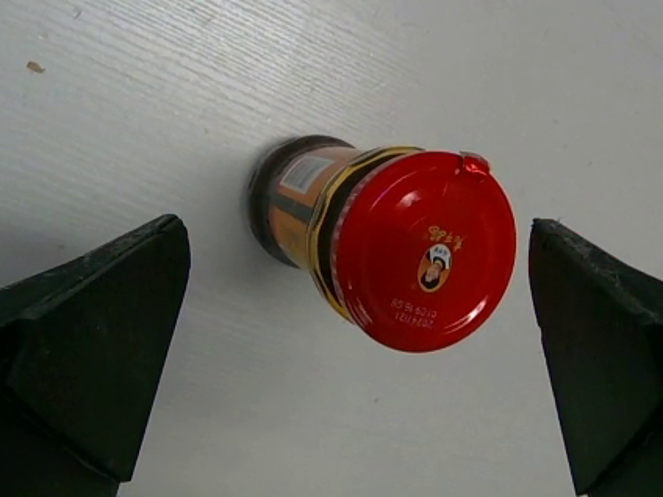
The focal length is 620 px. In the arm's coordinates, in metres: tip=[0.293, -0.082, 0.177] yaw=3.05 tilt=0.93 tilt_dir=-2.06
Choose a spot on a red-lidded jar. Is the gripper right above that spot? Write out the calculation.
Red-lidded jar: pixel (401, 230)
Spot straight below the gripper: (212, 182)
Gap right in the image ≈ 0.029 m
Gap up in the image ≈ -0.006 m
Image right, in the arm's axes = (cos(yaw), sin(yaw)) = (cos(3.05), sin(3.05)) = (-0.996, 0.091)
Image up, in the arm's axes = (-sin(yaw), cos(yaw)) = (-0.091, -0.996)
Move = gap right · image right + gap up · image up = 0.029 · (-0.996, 0.091) + (-0.006) · (-0.091, -0.996) = (-0.028, 0.009) m
Target = tip + move = (0.293, -0.082) + (-0.028, 0.009) = (0.265, -0.073) m
Distance to move = √((-0.028)² + 0.009²) = 0.029 m
Lined up (within 0.02 m)? 0.029 ≥ 0.02, so no
